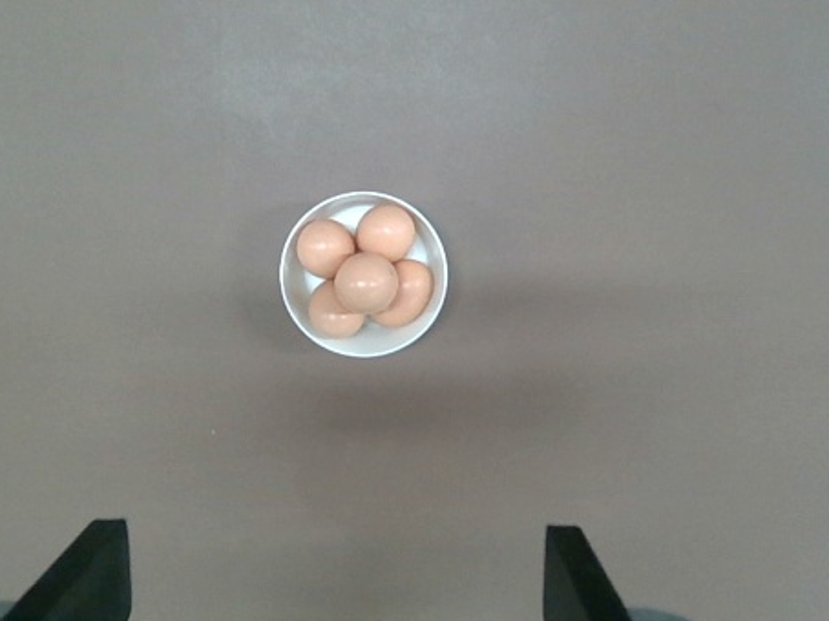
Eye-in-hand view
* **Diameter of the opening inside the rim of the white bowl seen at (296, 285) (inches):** 4 inches
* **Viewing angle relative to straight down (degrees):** 12°
